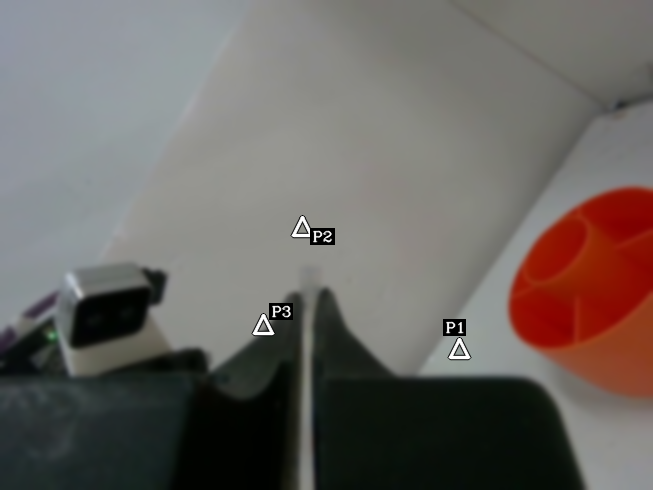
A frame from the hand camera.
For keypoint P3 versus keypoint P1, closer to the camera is keypoint P1.
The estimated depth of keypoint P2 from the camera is 67cm.
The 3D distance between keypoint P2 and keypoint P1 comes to 31cm.
